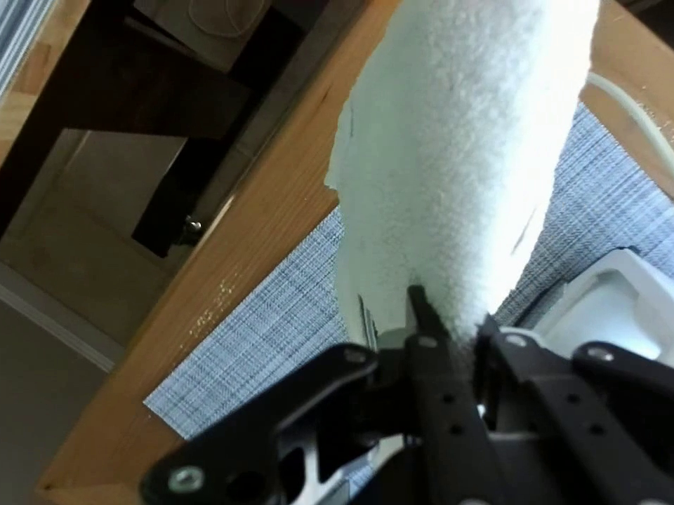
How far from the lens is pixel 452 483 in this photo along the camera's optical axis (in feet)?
0.240

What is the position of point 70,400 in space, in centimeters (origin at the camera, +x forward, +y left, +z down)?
(95.8, 48.7, 27.2)

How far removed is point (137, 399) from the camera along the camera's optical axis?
18.72 inches

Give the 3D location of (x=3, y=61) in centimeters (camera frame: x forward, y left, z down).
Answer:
(32.1, 20.3, -11.7)

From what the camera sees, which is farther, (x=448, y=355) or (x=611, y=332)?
(x=611, y=332)

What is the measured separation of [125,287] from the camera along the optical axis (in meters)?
1.144

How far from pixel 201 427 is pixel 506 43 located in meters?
0.431

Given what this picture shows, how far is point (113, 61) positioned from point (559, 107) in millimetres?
377

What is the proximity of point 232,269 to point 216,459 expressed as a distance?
0.362 meters

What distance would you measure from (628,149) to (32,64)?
1.414 feet

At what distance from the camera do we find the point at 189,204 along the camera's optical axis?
1.034 m

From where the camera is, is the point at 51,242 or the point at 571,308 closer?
the point at 571,308

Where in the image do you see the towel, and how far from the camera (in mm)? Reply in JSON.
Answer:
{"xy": [447, 162], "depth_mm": 163}

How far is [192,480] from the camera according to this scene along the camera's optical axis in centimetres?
8.4

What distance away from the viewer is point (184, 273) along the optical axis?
1.476ft

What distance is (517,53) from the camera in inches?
5.93

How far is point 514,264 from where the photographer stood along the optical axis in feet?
0.541

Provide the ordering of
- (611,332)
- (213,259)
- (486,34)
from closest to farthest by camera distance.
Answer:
(486,34)
(611,332)
(213,259)
